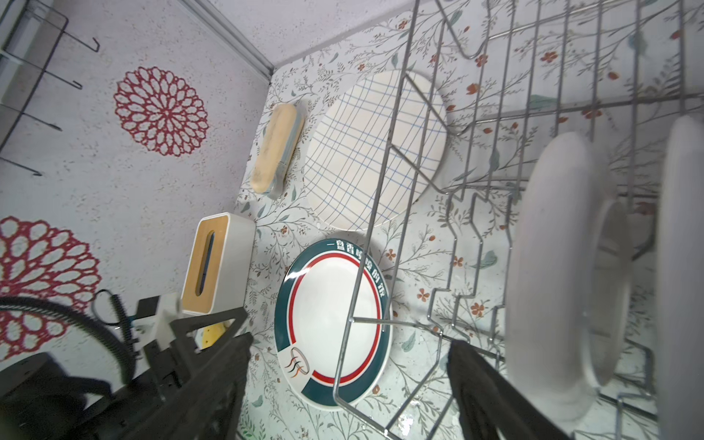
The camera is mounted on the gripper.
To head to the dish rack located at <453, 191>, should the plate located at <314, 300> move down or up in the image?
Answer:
Up.
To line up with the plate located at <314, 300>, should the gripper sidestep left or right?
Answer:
Left.
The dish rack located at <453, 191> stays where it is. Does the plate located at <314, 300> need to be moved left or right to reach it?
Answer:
Right.
